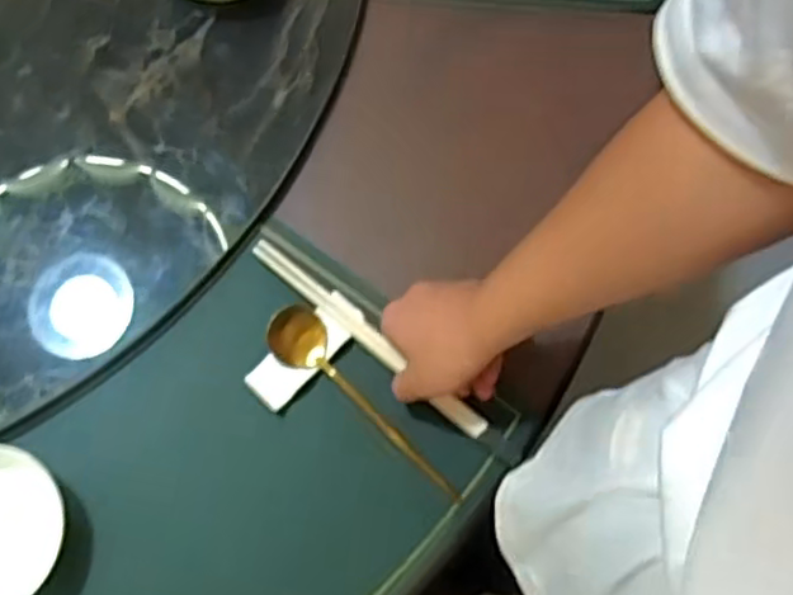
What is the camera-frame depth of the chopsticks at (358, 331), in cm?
66.9
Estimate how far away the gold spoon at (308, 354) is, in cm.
66.1
